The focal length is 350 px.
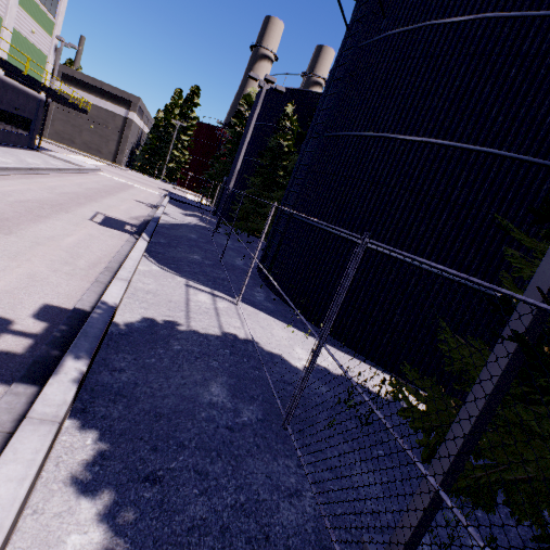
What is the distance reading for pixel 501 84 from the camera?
8.46 m

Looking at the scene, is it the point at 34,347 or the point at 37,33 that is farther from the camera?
the point at 37,33

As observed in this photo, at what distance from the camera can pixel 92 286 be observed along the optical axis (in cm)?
766

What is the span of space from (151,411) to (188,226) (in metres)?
18.3

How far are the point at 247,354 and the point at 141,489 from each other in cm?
375

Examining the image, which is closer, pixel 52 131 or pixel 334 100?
pixel 334 100

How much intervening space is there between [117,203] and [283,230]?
41.7ft

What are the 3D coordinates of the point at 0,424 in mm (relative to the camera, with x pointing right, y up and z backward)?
(-2887, -1569, -3538)

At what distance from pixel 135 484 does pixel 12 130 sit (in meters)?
34.3

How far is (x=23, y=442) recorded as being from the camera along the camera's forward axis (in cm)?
321

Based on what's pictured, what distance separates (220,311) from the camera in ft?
30.1

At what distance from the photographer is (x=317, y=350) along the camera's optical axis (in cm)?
505

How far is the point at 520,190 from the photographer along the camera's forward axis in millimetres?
8243

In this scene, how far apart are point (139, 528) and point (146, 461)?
0.78 metres

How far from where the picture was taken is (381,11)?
11.5 meters

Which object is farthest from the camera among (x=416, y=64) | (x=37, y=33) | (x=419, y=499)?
(x=37, y=33)

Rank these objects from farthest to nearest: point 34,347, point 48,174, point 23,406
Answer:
point 48,174
point 34,347
point 23,406

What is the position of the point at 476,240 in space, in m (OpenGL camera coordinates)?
(4.88, 0.85, -8.63)

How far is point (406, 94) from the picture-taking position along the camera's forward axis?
994 centimetres

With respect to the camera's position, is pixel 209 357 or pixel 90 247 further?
pixel 90 247

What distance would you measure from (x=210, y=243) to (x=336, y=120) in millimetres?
9154

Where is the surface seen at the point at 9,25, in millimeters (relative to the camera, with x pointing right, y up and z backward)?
(-17819, 16719, -22428)

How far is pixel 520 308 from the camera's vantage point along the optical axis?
3226 millimetres
